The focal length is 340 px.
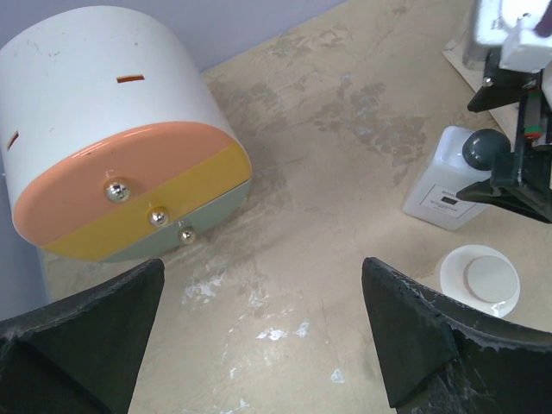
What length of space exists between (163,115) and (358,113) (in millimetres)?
330

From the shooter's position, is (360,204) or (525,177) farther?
(360,204)

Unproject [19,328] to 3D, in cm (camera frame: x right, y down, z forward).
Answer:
(-5.8, 2.6, 7.3)

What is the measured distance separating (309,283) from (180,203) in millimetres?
200

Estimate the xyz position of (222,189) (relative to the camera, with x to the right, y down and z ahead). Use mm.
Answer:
(-67, -24, 390)

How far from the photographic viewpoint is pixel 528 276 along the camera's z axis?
414mm

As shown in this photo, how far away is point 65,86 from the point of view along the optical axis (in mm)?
281

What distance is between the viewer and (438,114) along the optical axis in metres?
0.50

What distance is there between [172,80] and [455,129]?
270mm

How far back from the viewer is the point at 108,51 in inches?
11.75

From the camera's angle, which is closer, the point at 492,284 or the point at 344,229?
the point at 492,284

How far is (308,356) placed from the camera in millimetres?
424

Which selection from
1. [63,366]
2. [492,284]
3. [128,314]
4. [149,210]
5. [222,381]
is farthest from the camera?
[222,381]

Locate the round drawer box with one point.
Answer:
[129, 181]

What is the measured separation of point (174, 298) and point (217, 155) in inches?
9.51

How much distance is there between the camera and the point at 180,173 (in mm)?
327

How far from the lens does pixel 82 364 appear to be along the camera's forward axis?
0.09 meters

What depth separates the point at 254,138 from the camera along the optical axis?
0.53 meters
